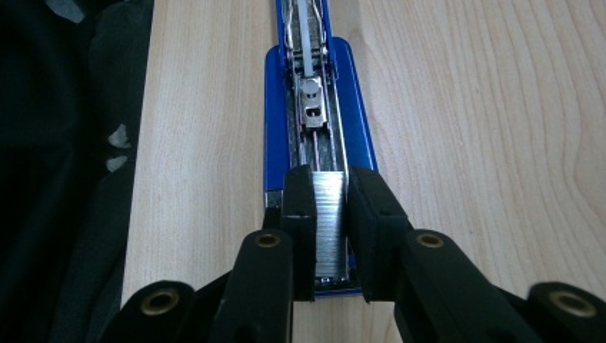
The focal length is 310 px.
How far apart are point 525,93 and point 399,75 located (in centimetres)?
6.5

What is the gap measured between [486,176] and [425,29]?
0.091m

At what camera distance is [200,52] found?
0.191m

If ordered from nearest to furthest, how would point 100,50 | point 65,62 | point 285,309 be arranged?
1. point 285,309
2. point 65,62
3. point 100,50

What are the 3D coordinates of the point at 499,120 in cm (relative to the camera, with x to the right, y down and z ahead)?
(10.2, -2.6, 15.9)

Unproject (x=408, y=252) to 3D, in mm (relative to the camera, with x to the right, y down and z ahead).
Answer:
(23, 18, 68)

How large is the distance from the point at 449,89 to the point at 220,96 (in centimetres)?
12.8

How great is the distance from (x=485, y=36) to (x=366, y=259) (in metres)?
0.162

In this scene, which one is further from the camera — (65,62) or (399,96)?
(65,62)

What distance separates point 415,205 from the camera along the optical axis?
152 mm

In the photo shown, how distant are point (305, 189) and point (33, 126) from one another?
0.235m

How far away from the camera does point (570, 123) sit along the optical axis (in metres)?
0.155

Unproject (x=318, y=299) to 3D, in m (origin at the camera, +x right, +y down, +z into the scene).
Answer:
(0.007, 0.060, 0.145)

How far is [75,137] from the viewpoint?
219mm

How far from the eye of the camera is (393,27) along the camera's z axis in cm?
18.1

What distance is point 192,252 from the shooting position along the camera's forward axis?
0.157 m

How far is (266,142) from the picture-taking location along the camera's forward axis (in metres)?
0.159

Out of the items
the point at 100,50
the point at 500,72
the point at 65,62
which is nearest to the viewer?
the point at 500,72

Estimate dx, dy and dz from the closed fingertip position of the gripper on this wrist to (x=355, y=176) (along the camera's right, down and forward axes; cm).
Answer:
(0.7, -0.5, -1.6)

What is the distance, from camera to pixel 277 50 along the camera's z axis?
170 mm

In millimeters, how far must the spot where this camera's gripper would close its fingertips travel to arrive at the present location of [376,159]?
58

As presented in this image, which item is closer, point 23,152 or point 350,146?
point 350,146

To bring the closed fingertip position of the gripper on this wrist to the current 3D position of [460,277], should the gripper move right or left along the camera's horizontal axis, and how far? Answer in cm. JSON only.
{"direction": "right", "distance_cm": 2.1}

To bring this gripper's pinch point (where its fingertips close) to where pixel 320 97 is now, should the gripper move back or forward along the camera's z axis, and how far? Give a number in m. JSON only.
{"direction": "forward", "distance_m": 0.028}

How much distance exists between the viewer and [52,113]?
0.732 ft

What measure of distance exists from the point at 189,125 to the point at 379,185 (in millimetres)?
128

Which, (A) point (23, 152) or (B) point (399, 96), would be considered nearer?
(B) point (399, 96)
